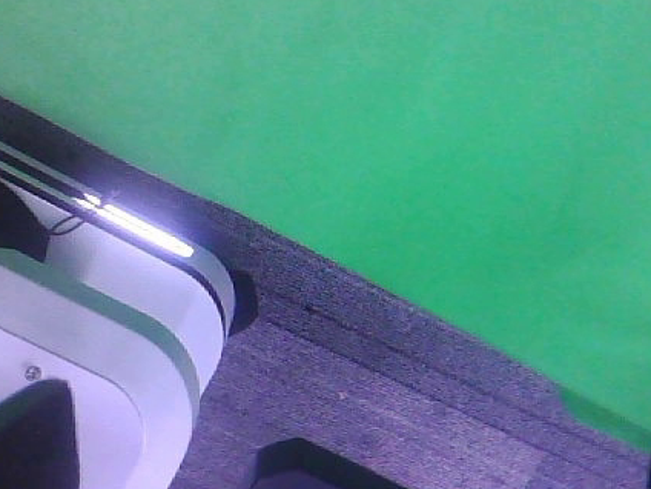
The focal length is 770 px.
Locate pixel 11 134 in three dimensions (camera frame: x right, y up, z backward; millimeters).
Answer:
(-115, 40, -292)

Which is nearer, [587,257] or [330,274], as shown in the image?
[587,257]

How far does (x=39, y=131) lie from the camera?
29.1 centimetres

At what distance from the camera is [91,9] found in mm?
269

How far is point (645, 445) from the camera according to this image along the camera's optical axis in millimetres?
297

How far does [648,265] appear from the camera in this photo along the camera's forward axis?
0.933 feet

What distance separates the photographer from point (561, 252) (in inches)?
11.16

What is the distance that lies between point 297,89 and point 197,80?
0.114ft

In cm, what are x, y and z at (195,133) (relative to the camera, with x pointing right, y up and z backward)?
(-4.6, 3.9, -27.6)

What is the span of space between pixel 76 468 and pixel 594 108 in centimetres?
22.2

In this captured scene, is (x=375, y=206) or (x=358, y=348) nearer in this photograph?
(x=375, y=206)

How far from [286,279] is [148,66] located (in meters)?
0.725

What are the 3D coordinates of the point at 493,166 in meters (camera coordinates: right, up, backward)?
(0.062, 0.028, -0.278)

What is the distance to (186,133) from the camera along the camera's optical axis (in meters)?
0.276

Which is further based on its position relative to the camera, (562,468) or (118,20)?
(562,468)

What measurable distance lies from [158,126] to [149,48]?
1.05 inches

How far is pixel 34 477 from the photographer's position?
106 mm

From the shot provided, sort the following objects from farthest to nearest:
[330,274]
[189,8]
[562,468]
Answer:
[562,468] > [330,274] > [189,8]

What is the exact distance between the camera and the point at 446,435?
1063 mm

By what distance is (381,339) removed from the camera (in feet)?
3.371

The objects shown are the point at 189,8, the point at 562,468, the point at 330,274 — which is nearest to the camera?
the point at 189,8

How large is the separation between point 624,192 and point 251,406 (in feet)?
2.746

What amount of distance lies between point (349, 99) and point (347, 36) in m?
0.022
